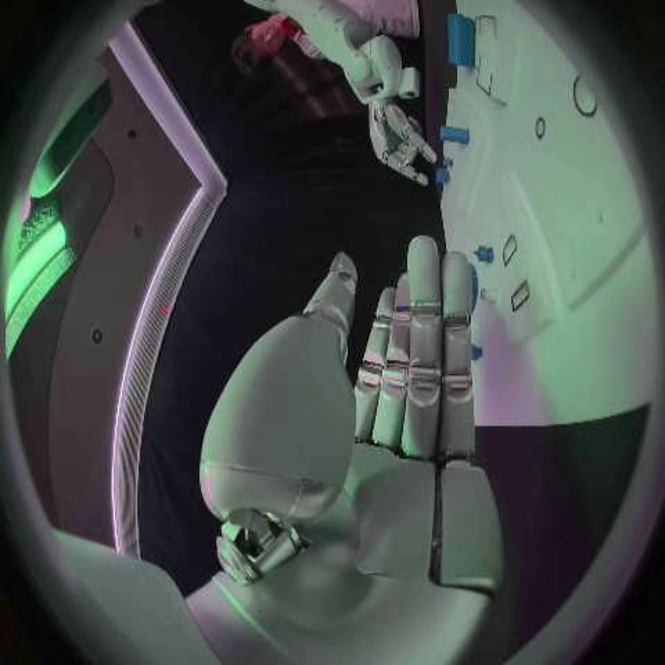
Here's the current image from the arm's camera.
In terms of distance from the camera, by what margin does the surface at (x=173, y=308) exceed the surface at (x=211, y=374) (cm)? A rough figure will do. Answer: 32 cm
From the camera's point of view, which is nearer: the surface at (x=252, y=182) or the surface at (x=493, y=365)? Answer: the surface at (x=493, y=365)
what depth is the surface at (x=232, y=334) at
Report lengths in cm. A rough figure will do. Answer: 85 cm
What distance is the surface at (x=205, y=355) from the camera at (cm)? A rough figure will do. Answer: 89 cm
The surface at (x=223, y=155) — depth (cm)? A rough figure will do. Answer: 117 cm
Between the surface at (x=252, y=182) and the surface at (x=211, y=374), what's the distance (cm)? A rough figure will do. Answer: 111 cm
